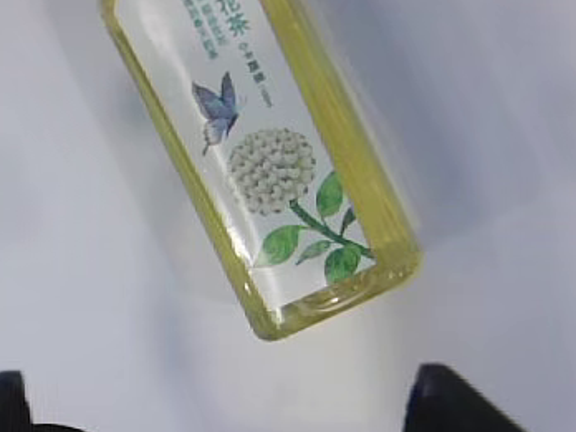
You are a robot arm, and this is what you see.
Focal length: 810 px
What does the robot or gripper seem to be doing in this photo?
It seems to be getting ready to pick up the item lying on the white surface.

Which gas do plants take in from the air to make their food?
Carbon dioxide

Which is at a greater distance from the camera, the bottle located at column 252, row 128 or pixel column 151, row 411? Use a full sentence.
Between the bottle located at column 252, row 128 and pixel column 151, row 411, the more distant from the lens is pixel column 151, row 411.

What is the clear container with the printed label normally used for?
Holding a drink

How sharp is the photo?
The photo is a bit soft and low in detail, and the dark shapes at the bottom edge are blurry.

